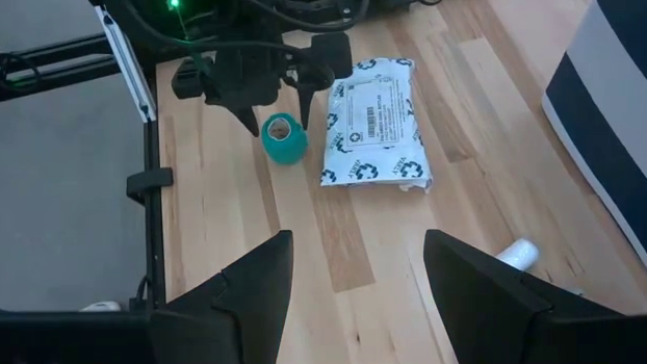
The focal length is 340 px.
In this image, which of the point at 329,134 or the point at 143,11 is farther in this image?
the point at 329,134

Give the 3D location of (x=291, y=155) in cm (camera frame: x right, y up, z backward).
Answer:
(-3.9, 3.2, -41.6)

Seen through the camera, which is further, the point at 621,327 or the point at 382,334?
the point at 382,334

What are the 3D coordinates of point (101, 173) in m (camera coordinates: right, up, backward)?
(-0.299, 0.012, -0.455)

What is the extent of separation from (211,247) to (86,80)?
356mm

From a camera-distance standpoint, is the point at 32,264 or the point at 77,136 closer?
the point at 32,264

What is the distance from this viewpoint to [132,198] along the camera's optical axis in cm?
43.5

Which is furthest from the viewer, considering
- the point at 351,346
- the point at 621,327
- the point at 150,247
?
the point at 150,247

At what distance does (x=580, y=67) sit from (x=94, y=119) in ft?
2.04

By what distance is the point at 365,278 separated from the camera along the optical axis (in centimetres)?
36.9

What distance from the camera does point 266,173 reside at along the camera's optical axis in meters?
0.43

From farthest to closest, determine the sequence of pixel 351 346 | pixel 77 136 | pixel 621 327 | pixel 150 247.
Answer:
pixel 77 136
pixel 150 247
pixel 351 346
pixel 621 327

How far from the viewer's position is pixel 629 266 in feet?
1.15

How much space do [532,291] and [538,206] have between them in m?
0.38

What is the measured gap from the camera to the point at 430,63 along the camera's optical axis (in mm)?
486

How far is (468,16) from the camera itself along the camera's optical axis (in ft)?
1.70

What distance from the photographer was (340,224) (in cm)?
39.7

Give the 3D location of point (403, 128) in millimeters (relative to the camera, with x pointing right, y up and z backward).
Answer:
(91, 61, -384)

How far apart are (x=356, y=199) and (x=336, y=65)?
0.16 meters

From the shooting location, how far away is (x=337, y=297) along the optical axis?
14.30 inches

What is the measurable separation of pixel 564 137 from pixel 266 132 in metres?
0.36

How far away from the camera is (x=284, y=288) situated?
9.2cm

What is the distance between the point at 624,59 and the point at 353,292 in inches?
13.04
